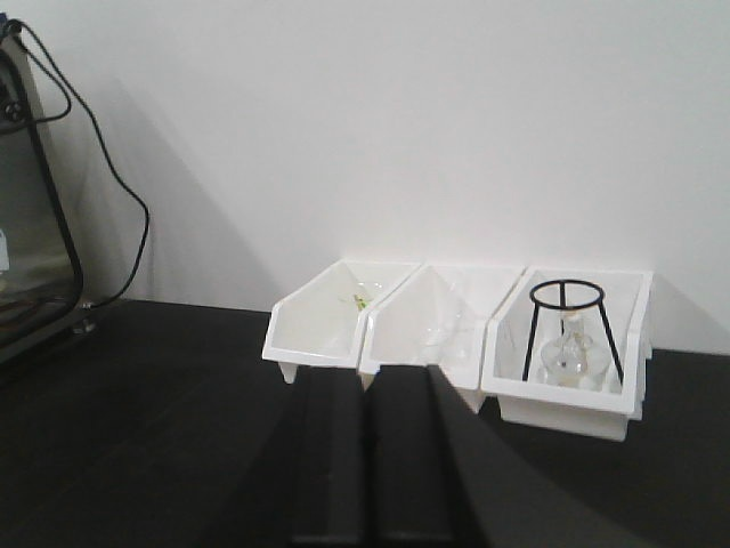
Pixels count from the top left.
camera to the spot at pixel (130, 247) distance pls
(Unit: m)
1.210
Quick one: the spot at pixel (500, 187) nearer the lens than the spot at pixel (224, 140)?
Yes.
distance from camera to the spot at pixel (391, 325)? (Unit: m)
0.755
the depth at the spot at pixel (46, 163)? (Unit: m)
1.026
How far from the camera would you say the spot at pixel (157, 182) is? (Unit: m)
1.099
